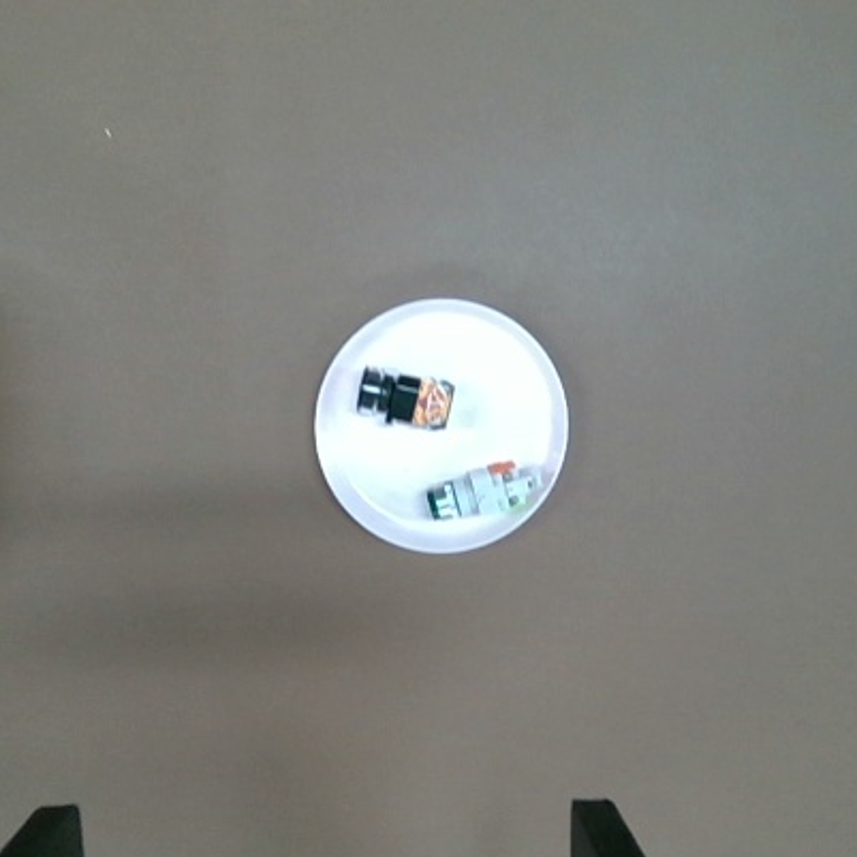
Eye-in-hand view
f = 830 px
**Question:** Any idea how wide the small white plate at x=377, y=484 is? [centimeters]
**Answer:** 18.6 centimeters, roughly.

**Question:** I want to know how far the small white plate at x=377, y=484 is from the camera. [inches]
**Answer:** Around 24.8 inches.

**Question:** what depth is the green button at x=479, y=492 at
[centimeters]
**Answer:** The green button at x=479, y=492 sits about 61.0 centimeters away.

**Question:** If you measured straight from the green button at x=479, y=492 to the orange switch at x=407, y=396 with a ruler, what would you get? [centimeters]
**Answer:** approx 8.8 centimeters

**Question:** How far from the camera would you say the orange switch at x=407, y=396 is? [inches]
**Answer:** Close to 23.8 inches.

